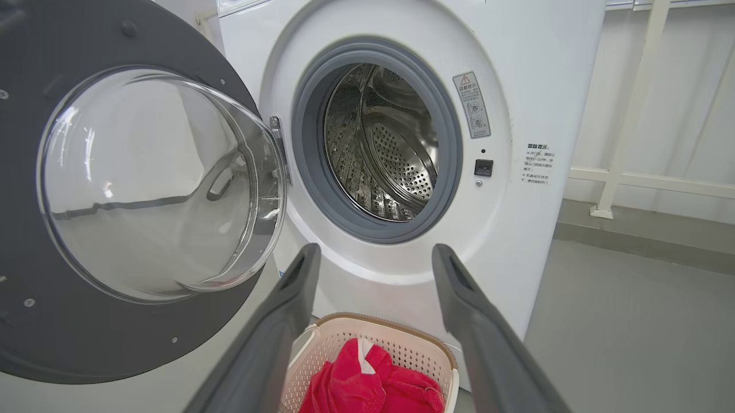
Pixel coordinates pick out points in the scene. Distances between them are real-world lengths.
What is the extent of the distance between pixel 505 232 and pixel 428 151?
1.277ft

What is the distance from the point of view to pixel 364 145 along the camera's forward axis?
794mm

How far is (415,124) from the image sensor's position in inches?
28.04

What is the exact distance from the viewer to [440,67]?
0.351 meters

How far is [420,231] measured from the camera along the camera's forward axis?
1.515 ft

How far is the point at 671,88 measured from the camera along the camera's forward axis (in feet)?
2.633

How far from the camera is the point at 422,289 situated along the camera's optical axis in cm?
47.9

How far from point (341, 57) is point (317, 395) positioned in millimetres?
555

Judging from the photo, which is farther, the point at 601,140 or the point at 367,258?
the point at 601,140

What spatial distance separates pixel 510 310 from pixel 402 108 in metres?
0.519

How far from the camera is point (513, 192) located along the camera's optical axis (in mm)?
342

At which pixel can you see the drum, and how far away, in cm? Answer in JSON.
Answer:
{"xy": [390, 149], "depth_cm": 78.3}

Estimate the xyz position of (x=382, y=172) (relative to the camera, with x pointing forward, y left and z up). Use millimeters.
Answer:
(808, -54, 95)

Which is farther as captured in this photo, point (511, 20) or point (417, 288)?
point (417, 288)

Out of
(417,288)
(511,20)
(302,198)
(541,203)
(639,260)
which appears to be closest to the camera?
(511,20)

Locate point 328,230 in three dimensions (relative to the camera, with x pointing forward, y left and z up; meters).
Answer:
(0.590, 0.074, -0.054)

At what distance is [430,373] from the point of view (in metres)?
0.500

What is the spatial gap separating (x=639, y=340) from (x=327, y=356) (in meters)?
0.705
